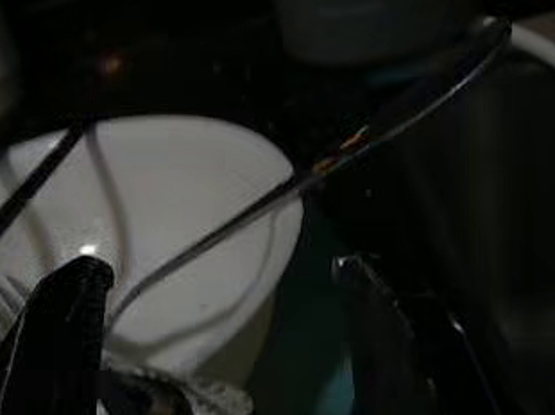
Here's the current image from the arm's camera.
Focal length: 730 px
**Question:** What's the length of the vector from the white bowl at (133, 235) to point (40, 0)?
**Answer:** about 32.9 cm

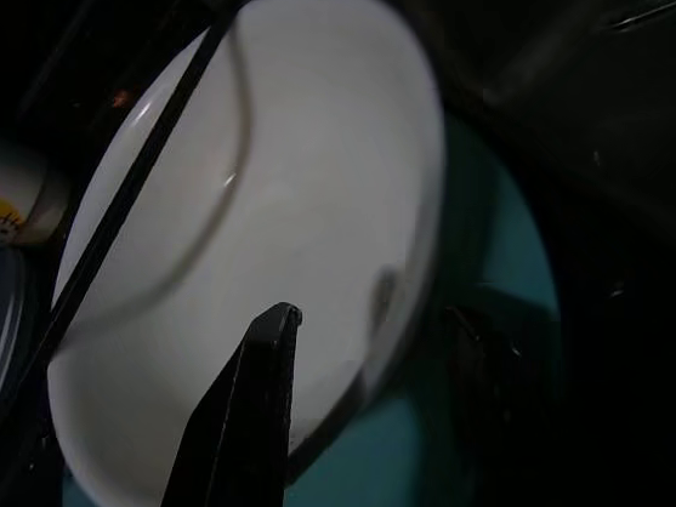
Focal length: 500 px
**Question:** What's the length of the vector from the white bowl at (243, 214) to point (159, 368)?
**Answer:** about 6.6 cm

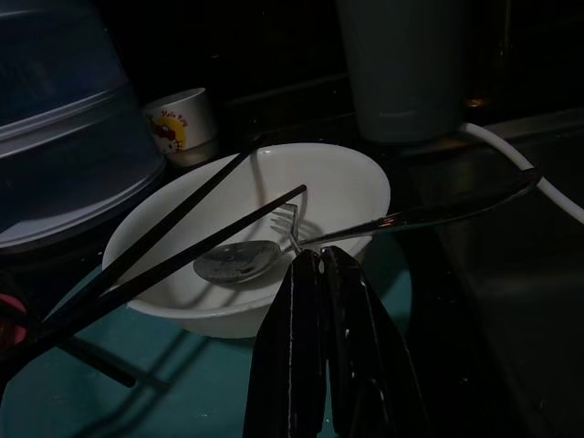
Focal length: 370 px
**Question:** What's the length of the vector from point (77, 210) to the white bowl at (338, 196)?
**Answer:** about 28.6 cm

